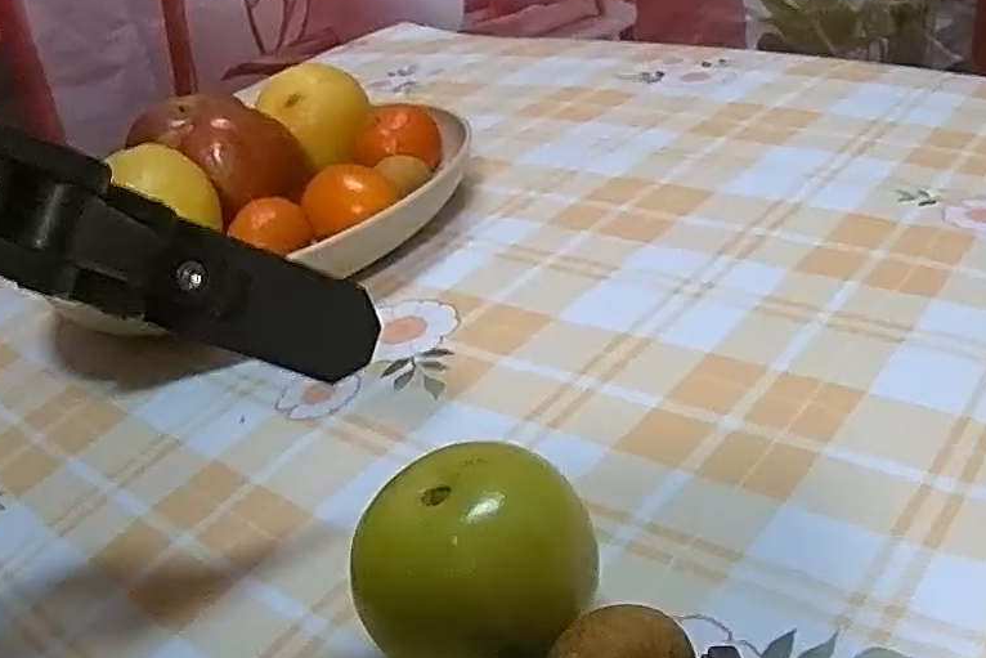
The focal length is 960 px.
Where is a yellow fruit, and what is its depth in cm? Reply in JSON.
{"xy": [180, 178], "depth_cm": 30.4}
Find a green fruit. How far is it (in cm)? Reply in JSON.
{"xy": [473, 556], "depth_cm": 16.6}
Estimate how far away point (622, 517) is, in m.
0.23
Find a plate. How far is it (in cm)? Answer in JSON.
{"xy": [394, 224], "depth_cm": 33.3}
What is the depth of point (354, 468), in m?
0.26
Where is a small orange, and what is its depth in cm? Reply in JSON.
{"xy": [394, 131], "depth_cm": 39.2}
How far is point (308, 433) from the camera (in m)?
0.27
